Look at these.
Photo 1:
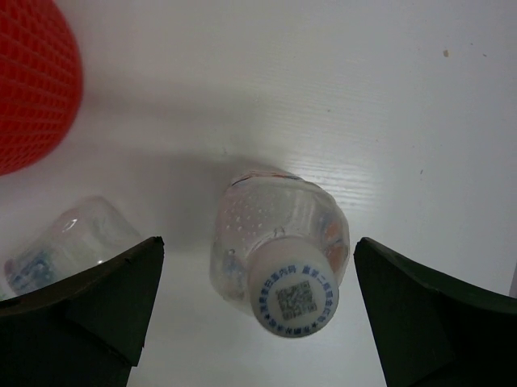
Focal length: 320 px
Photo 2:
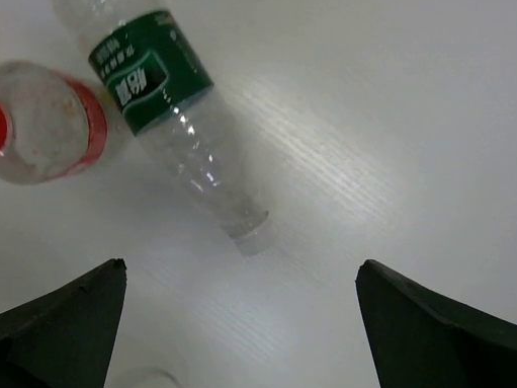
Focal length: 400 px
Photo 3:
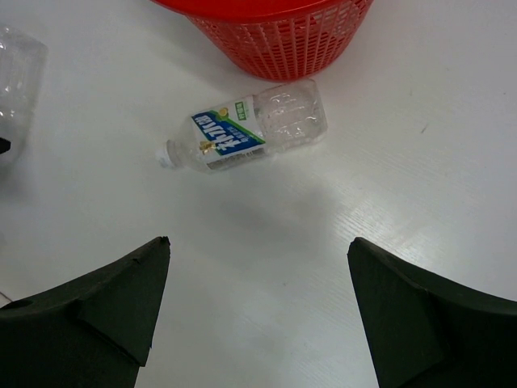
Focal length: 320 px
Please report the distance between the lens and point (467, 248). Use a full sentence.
The camera is separated from point (467, 248) by 14.1in.
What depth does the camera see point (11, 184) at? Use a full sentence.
The estimated depth of point (11, 184) from the camera is 17.6in.
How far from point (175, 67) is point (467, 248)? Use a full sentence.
Between point (467, 248) and point (175, 67), the distance is 16.4in.
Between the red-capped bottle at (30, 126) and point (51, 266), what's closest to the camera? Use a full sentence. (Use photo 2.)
Comparing the red-capped bottle at (30, 126) and point (51, 266), the smaller distance from the camera belongs to the red-capped bottle at (30, 126).
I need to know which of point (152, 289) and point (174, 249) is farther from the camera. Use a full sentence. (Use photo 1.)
Depth comparison of point (152, 289) and point (174, 249): the farther is point (174, 249).
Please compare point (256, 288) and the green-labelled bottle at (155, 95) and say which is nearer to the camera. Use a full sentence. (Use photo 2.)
From the camera's viewpoint, the closer of point (256, 288) and the green-labelled bottle at (155, 95) is the green-labelled bottle at (155, 95).
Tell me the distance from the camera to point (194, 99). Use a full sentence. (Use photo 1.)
The depth of point (194, 99) is 10.9in.
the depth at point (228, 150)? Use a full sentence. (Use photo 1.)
Point (228, 150) is at a depth of 11.2in.
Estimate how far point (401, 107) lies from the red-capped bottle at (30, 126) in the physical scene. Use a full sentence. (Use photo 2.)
Measured point to point, the red-capped bottle at (30, 126) and point (401, 107) are 10.0in apart.
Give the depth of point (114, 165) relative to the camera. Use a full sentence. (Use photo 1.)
The range from the camera to point (114, 165) is 11.0in.
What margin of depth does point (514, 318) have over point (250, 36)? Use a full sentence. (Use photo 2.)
The offset in depth of point (514, 318) relative to point (250, 36) is 1.9in.
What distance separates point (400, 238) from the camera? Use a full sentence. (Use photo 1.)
Point (400, 238) appears at a camera distance of 12.0in.
